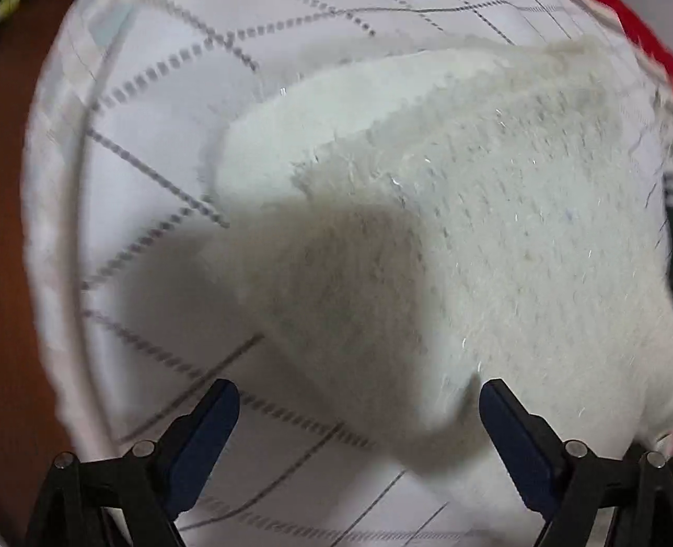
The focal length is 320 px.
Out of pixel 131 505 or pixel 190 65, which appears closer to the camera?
pixel 131 505

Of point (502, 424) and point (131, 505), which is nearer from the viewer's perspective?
point (131, 505)

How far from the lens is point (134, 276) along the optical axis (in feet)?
0.315

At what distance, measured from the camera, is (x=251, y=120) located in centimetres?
9.7

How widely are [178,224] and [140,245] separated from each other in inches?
0.63

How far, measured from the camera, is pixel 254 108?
0.097m

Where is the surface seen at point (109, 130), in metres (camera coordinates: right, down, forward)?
(-0.086, -0.055, 0.090)

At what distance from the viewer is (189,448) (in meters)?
0.068

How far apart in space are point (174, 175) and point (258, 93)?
0.040 m

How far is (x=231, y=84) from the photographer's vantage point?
0.092 meters

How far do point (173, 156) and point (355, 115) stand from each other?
0.212 feet

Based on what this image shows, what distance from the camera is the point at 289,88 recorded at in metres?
0.098

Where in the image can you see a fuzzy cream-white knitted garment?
(486, 249)

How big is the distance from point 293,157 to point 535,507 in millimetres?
126

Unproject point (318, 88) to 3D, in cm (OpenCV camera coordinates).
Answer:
(-0.7, -6.6, 10.1)

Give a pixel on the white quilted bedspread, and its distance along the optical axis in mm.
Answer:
(157, 109), 91 mm

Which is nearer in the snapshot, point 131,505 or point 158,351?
point 131,505

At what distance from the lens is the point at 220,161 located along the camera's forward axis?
0.324ft

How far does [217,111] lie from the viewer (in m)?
0.093
